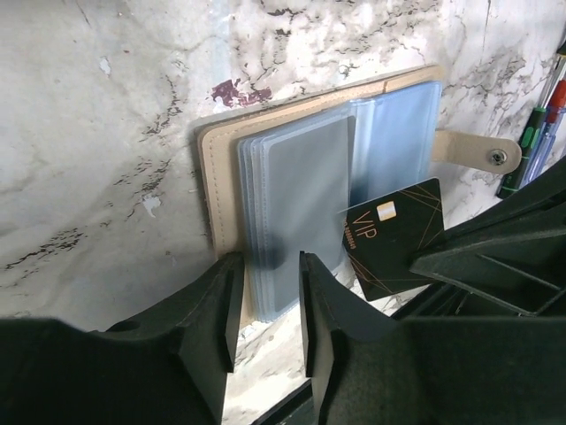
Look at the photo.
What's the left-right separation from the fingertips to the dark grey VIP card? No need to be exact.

right by 6 cm

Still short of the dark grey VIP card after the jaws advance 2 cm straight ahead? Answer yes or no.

yes

